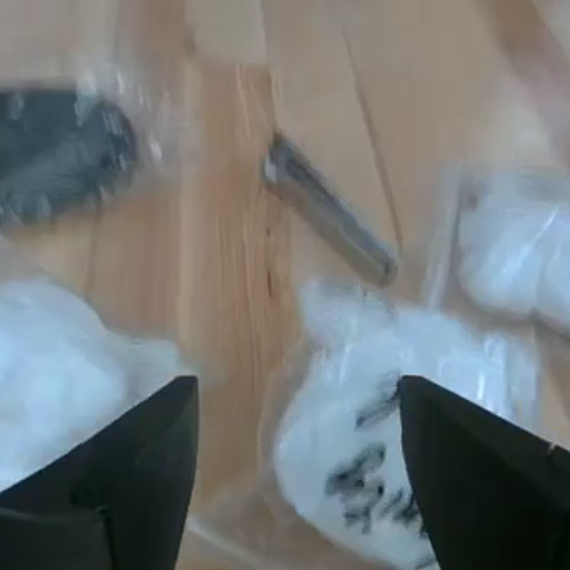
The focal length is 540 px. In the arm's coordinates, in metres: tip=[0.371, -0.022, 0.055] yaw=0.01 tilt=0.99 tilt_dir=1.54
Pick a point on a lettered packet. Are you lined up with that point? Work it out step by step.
Lettered packet: pixel (372, 440)
Going straight down, the gripper lands at: (290, 467)
Offset right in the image ≈ 0.020 m
Offset up in the image ≈ 0.005 m
Image right, in the arm's axes = (cos(yaw), sin(yaw)) = (cos(0.01), sin(0.01)) = (1.000, 0.010)
Image up, in the arm's axes = (-sin(yaw), cos(yaw)) = (-0.010, 1.000)
Move = offset right × image right + offset up × image up = 0.020 × (1.000, 0.010) + 0.005 × (-0.010, 1.000) = (0.020, 0.005) m
New position = tip + move = (0.371, -0.022) + (0.020, 0.005) = (0.391, -0.017) m
Distance to move = √(0.020² + 0.005²) = 0.021 m
Lined up (within 0.02 m)? 0.021 ≥ 0.02, so no
